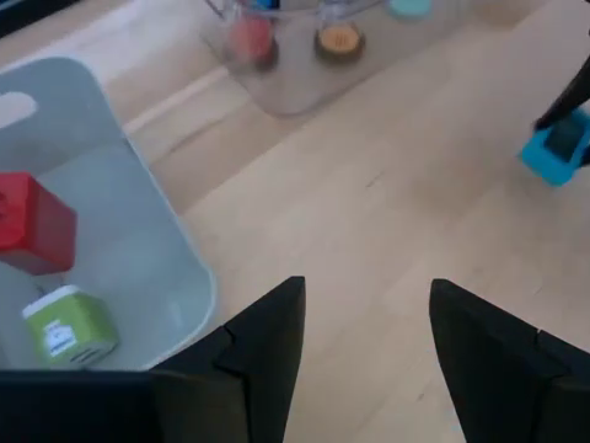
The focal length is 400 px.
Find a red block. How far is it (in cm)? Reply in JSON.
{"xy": [17, 222], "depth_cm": 21.5}
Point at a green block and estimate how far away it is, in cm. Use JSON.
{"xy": [68, 326], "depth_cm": 21.8}
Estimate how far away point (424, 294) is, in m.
0.28
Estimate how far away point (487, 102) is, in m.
0.35
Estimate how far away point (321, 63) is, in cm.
35.2
